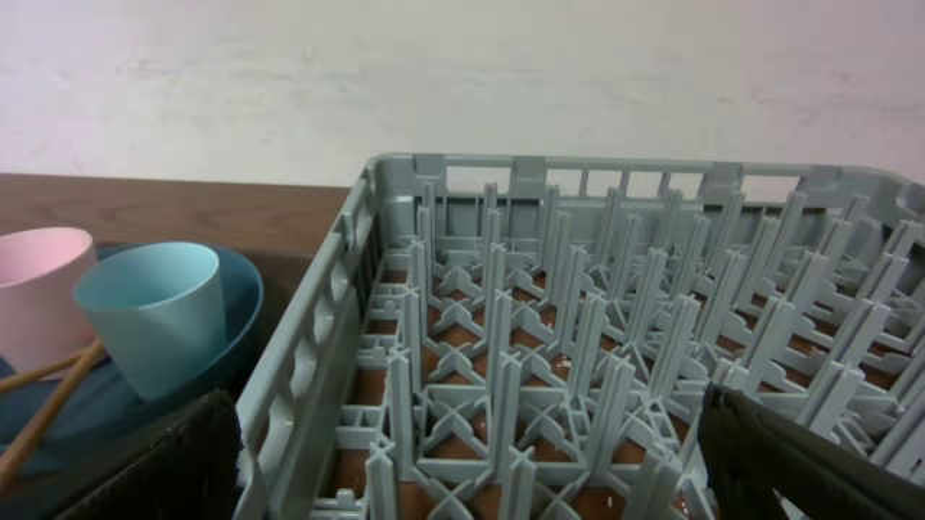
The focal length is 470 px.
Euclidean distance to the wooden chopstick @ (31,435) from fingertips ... 9 inches
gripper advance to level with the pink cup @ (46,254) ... 8 inches
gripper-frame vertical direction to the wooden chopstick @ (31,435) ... down
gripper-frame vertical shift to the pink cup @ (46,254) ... down by 2 inches
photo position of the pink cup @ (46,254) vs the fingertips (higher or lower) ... higher
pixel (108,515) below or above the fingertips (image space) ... below
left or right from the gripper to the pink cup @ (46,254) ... left
